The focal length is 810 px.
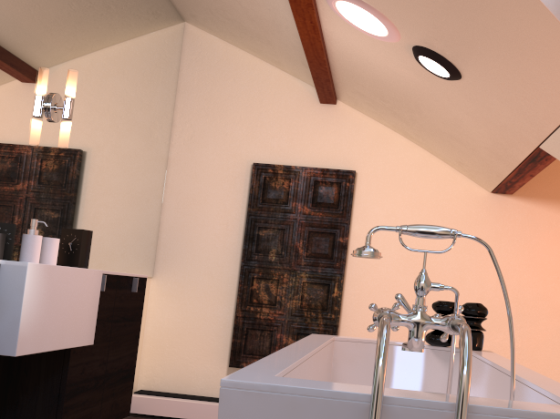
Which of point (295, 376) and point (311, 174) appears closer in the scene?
point (295, 376)

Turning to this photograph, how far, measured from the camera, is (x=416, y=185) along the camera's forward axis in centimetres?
500

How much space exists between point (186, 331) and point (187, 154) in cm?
112

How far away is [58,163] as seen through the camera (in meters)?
3.55

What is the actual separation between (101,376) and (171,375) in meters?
1.84

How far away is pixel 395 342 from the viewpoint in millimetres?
3549

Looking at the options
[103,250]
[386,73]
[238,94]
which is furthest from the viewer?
[238,94]

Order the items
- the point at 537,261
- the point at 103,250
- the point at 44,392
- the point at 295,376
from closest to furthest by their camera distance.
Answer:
1. the point at 295,376
2. the point at 44,392
3. the point at 103,250
4. the point at 537,261

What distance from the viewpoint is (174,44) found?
515 centimetres

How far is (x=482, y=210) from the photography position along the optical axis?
4932 millimetres

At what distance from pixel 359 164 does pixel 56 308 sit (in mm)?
2864

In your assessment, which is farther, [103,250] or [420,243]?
[420,243]

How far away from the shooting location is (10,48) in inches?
120

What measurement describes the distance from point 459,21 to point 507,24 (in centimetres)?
26

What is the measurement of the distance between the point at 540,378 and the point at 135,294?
193 cm

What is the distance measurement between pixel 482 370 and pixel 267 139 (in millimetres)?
2561

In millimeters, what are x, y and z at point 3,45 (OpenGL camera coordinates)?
(-995, 590, -2995)

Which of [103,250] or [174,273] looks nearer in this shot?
[103,250]

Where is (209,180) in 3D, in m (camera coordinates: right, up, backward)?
(-0.45, 0.18, -5.17)

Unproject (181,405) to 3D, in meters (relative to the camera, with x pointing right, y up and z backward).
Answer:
(-0.58, -1.17, -4.78)

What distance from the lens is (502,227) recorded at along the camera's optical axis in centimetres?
490

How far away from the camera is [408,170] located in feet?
16.5

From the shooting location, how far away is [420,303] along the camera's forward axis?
1.79 m
